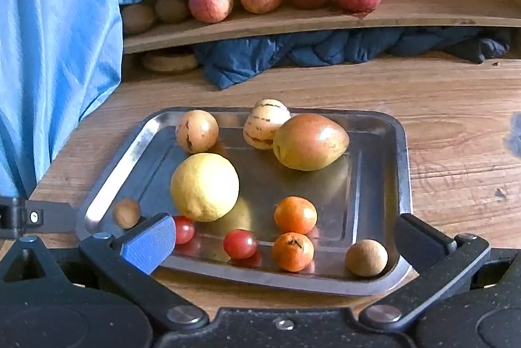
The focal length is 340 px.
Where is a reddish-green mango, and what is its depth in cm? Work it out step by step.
Pixel: (310, 142)
Opposite edges: (280, 163), (336, 122)
Size in the image = sqrt((336 - 280)^2 + (163 - 122)^2) = 69 px
Real size: about 6.1 cm
Depth = focal length * real size / size in the image = 340 * 6.1 / 69 = 30.1 cm
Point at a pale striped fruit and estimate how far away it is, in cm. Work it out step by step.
Pixel: (266, 124)
Opposite edges: (251, 145), (279, 101)
Size in the image = sqrt((279 - 251)^2 + (145 - 101)^2) = 52 px
Real size: about 5.1 cm
Depth = focal length * real size / size in the image = 340 * 5.1 / 52 = 33.3 cm
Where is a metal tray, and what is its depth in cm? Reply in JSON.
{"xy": [401, 167], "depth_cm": 28.6}
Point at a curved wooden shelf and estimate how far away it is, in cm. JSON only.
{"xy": [440, 3], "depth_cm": 43.7}
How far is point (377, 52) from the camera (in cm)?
45.2
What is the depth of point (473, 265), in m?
0.071
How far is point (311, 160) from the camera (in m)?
0.292
